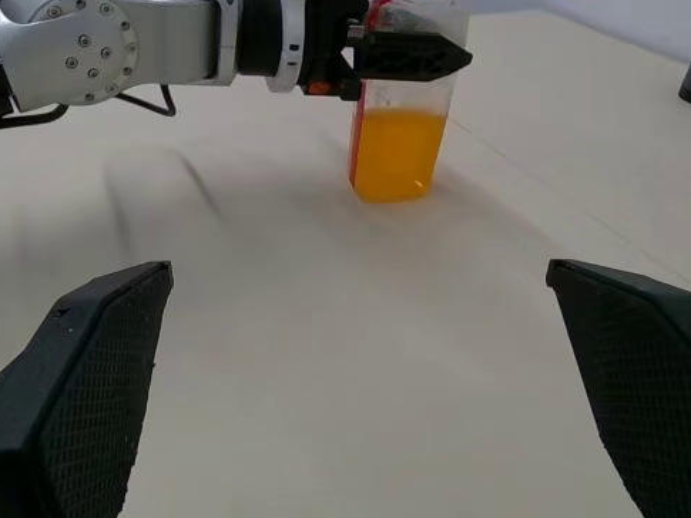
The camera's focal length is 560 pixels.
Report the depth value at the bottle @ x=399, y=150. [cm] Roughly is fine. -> 38 cm
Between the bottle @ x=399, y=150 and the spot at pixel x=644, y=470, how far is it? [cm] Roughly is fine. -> 31 cm
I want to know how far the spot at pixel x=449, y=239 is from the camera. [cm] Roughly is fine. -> 36 cm
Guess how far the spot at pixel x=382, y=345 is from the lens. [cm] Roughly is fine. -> 28 cm
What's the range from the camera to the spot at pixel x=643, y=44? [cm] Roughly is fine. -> 74 cm
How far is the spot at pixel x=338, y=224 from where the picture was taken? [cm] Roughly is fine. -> 36 cm
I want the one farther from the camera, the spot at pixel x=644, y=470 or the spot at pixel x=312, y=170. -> The spot at pixel x=312, y=170
